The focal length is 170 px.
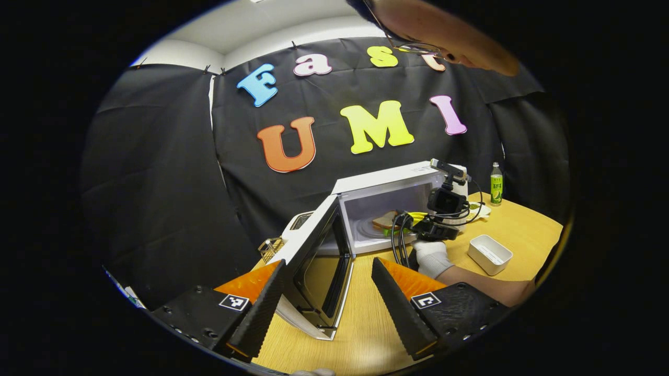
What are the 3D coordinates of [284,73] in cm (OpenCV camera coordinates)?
(-29.0, -80.9, 74.8)

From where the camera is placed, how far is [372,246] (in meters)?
0.509

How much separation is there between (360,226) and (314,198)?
0.312 metres

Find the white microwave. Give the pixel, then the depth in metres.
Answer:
[390,180], 0.452 metres

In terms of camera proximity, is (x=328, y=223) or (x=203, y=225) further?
(x=203, y=225)

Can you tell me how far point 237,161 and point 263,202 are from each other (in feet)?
1.005

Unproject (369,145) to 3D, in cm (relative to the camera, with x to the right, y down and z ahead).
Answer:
(19.9, -27.0, 83.8)

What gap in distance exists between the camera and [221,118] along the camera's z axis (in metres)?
0.775

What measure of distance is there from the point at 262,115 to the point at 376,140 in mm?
656

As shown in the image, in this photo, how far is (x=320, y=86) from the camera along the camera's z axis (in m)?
0.777

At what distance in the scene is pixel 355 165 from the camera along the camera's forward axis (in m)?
0.852

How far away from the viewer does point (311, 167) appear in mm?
842

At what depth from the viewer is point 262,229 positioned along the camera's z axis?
2.894 ft

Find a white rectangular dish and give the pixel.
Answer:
(489, 254)

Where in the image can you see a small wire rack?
(270, 248)

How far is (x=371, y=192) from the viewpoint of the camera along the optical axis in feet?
1.453

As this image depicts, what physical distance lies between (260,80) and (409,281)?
3.854 ft

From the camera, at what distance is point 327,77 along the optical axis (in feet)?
2.502

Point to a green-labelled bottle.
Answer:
(496, 183)

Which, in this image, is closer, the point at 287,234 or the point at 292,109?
the point at 287,234

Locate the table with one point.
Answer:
(365, 324)

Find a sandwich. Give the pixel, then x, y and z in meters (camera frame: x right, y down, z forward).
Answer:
(385,219), at (0.189, 0.115, 0.558)

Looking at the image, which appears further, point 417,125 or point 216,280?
point 417,125
